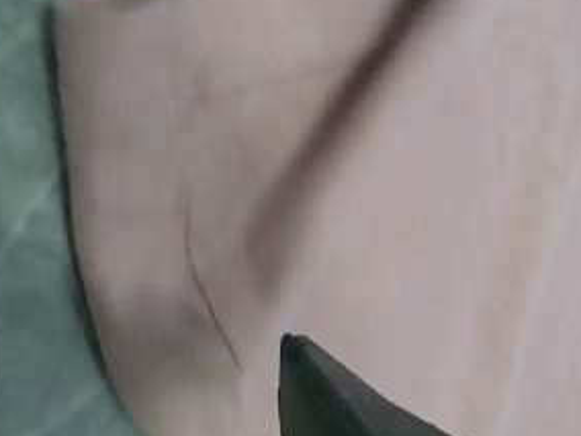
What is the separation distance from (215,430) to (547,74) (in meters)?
0.145

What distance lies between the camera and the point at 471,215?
255mm

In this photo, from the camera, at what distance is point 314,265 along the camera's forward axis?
21.2 centimetres

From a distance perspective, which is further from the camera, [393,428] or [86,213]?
[86,213]

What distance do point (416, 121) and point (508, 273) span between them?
0.289 feet

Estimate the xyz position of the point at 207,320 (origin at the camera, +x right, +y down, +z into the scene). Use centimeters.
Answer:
(-2.0, 2.5, 19.2)

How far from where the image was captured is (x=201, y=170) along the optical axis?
175 mm

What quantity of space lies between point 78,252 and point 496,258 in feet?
0.519

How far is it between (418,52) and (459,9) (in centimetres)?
1.7

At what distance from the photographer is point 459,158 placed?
0.787 feet

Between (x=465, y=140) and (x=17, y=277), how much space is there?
0.137m

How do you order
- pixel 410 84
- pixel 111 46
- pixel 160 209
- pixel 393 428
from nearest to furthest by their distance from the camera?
pixel 393 428
pixel 111 46
pixel 160 209
pixel 410 84

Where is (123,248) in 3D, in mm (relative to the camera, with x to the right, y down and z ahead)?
(-36, 7, 168)

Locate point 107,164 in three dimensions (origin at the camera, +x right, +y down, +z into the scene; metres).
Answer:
(-0.036, -0.011, 0.157)

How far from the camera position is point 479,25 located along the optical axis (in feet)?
0.731

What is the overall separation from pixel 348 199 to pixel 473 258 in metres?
0.070

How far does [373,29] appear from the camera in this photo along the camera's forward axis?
0.195 m

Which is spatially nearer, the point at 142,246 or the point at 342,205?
the point at 142,246

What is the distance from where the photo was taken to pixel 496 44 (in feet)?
0.760

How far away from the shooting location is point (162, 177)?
0.550ft

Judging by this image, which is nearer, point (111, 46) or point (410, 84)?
point (111, 46)

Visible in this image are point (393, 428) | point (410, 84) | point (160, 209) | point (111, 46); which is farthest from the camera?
point (410, 84)

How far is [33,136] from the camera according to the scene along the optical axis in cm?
14.6
